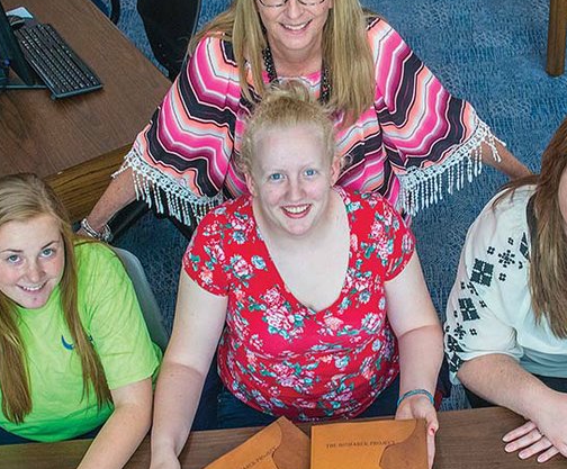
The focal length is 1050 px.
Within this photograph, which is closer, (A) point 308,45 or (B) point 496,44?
(A) point 308,45

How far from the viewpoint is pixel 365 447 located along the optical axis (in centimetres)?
175

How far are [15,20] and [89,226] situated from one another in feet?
3.32

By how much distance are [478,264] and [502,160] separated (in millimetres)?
507

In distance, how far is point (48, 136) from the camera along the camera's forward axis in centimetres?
277

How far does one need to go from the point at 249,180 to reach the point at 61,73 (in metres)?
1.16

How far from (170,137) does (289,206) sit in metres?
0.64

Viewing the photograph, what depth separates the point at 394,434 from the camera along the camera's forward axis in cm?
176

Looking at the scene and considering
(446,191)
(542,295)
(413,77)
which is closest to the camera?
(542,295)

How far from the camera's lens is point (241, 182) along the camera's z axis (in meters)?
2.51

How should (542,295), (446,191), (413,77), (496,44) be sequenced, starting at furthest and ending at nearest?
1. (496,44)
2. (446,191)
3. (413,77)
4. (542,295)

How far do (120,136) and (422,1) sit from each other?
1.99m

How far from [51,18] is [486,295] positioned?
1.80m

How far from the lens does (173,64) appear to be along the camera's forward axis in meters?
3.13

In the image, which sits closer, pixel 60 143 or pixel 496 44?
pixel 60 143

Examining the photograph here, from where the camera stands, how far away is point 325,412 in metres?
2.21

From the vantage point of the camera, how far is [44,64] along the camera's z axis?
9.79 feet

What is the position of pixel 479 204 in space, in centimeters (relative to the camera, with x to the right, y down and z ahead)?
(64, -10, 339)

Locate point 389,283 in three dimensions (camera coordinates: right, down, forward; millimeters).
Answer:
(209, 97, 2053)

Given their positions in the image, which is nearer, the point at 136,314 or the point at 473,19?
the point at 136,314

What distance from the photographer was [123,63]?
118 inches

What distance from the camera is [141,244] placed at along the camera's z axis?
3445 mm

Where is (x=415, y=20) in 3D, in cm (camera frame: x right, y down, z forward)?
(53, -86, 423)
